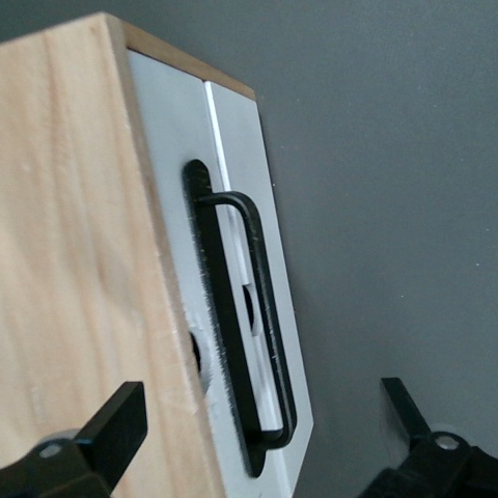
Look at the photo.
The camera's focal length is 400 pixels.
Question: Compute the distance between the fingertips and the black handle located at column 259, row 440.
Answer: about 115 millimeters

